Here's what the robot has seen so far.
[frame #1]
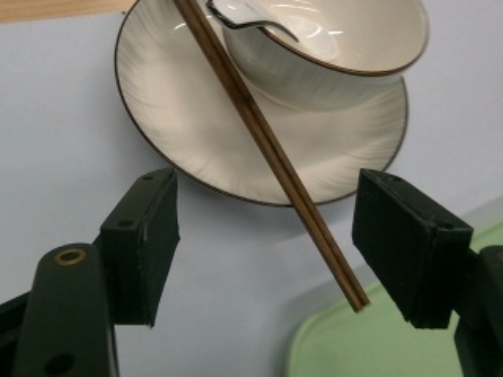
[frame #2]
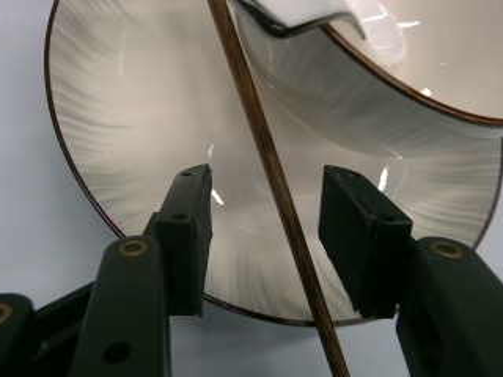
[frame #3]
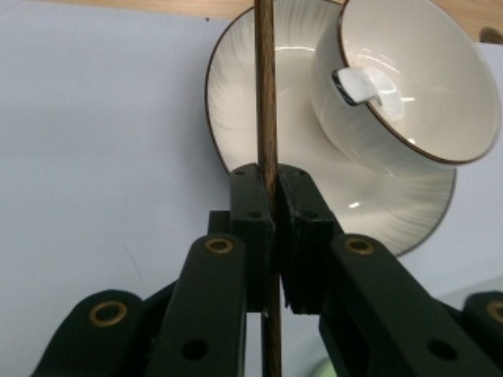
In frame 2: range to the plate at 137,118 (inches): 5.2
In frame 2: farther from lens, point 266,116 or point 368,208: point 266,116
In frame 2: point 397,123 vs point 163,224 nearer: point 163,224
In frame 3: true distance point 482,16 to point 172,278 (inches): 17.4
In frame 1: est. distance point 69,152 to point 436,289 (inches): 7.5
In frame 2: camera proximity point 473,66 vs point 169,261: point 169,261
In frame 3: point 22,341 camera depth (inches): 6.1
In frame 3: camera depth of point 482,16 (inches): 15.6
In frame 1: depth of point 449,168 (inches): 10.0
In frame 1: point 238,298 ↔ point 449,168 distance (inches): 7.1
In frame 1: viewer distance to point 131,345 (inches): 6.4
